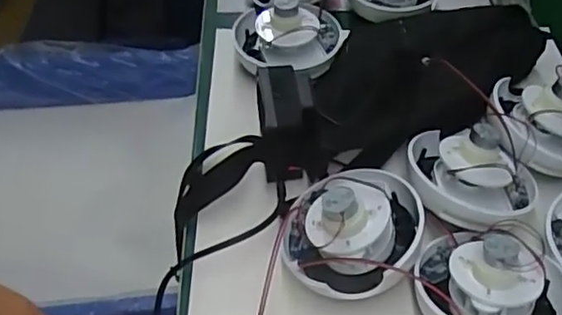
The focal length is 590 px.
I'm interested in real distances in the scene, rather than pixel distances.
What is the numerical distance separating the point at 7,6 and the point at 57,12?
5.74 inches

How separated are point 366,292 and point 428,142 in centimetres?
15.5

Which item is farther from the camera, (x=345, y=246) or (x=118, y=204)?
(x=118, y=204)

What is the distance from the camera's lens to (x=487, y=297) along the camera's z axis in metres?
0.37

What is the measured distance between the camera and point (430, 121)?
19.49 inches

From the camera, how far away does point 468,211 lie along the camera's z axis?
42.7cm

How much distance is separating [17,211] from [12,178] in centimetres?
6.0

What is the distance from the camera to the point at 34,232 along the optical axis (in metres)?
1.08

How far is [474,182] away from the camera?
0.45 metres

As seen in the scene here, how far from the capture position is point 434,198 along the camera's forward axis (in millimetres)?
437

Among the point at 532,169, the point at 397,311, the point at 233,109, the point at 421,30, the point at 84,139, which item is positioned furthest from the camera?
the point at 84,139

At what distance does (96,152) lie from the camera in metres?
1.05

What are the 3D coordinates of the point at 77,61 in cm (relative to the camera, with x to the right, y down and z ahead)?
(-27.8, -13.4, 84.0)

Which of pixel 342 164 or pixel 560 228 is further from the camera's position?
pixel 342 164

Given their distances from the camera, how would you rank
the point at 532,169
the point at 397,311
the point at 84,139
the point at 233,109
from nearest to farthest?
the point at 397,311, the point at 532,169, the point at 233,109, the point at 84,139

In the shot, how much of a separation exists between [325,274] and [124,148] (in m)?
0.70

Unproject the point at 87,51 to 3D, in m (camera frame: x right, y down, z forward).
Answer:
(-0.270, -0.149, 0.852)

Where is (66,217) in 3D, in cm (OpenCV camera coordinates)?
(-37.4, 10.4, 108.0)

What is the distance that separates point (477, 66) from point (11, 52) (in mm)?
628

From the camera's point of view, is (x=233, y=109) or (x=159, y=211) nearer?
(x=233, y=109)

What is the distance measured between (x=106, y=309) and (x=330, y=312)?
28.7cm

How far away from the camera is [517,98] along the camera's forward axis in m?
0.55

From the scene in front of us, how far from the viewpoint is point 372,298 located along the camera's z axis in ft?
1.36
